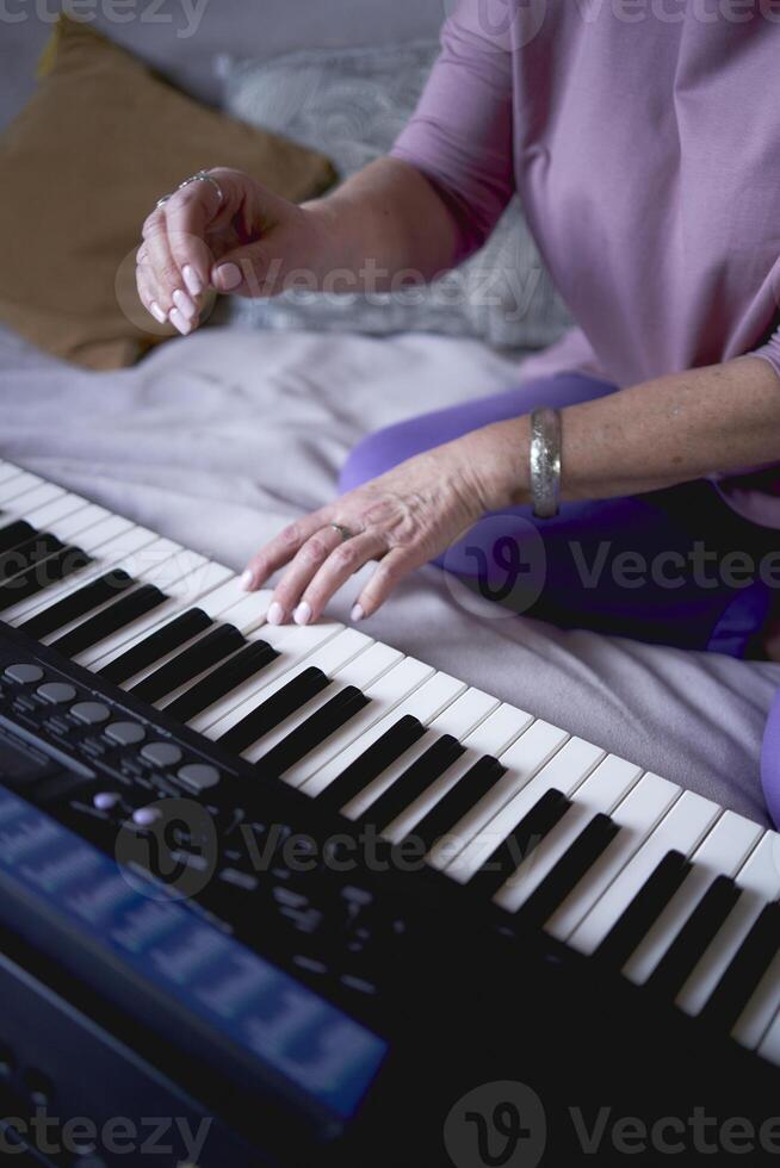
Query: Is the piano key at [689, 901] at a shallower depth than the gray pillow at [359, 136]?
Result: Yes
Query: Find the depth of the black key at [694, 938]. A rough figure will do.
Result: 828 mm or so.
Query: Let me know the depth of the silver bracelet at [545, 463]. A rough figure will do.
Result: 1065 mm.
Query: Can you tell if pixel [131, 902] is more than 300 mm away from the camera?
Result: Yes
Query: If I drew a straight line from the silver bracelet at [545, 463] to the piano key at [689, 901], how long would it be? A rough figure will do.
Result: Close to 334 mm.
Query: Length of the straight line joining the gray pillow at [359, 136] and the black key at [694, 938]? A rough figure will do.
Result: My estimate is 927 mm.
